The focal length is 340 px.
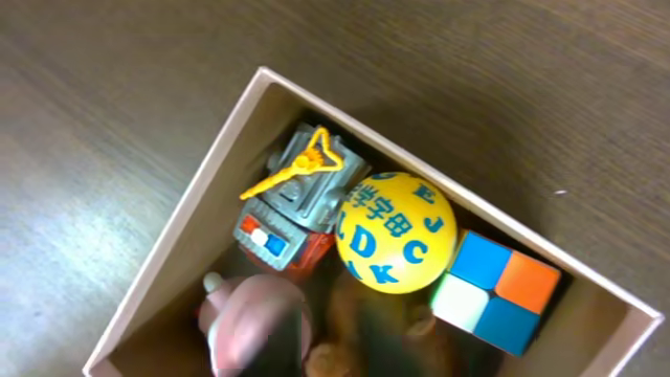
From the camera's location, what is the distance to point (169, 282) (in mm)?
195

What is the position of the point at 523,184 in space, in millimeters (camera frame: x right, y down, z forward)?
(126, -2, 222)

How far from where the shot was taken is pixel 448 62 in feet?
0.779

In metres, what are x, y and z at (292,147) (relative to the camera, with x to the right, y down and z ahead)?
(-0.022, -0.023, 0.191)

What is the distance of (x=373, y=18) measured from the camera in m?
0.251

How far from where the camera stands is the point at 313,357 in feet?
0.573

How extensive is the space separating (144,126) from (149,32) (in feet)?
0.275

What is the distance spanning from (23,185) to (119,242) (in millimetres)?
128

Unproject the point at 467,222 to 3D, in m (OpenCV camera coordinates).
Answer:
(0.090, 0.024, 0.226)

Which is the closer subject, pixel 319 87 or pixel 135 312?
pixel 135 312

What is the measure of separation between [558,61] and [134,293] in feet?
0.951

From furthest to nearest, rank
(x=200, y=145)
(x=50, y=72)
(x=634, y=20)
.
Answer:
1. (x=50, y=72)
2. (x=200, y=145)
3. (x=634, y=20)

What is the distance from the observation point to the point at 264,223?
0.193 meters

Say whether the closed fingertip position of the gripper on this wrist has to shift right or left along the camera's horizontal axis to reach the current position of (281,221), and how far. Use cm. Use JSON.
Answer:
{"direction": "left", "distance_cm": 2.8}

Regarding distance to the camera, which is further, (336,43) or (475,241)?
(336,43)

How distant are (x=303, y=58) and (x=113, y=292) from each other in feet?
0.856

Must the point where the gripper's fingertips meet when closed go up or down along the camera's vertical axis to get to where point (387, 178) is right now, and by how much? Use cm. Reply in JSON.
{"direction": "up", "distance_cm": 3.9}

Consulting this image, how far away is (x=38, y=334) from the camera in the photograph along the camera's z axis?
1.040 feet

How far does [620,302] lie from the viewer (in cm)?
13.5

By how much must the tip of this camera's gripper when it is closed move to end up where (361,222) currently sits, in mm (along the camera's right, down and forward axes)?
(15, -18, 72)

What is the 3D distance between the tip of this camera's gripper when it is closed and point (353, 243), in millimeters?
73

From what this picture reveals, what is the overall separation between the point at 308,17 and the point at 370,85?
0.075 metres

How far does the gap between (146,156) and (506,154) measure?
0.287 meters

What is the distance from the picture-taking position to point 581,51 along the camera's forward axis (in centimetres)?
21.8

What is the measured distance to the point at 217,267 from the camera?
0.247 meters

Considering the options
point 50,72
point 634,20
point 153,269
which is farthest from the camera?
point 50,72

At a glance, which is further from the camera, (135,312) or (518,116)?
(518,116)
